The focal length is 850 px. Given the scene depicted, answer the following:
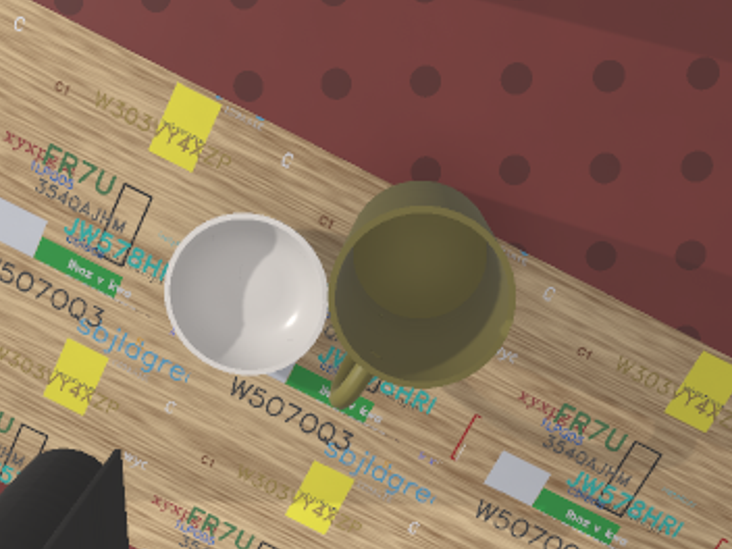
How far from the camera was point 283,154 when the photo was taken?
45.8 centimetres

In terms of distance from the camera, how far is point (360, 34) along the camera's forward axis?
444 millimetres

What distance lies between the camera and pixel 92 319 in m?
0.482

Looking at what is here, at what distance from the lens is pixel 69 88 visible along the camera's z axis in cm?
45.7

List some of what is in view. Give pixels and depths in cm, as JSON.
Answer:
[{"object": "mug", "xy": [419, 292], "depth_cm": 46.4}, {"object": "bowl", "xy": [246, 294], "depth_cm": 47.0}]

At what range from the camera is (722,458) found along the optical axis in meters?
0.477

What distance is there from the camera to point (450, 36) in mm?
441

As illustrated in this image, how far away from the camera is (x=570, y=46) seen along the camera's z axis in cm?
43.9

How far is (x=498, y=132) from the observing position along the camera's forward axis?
1.475 ft
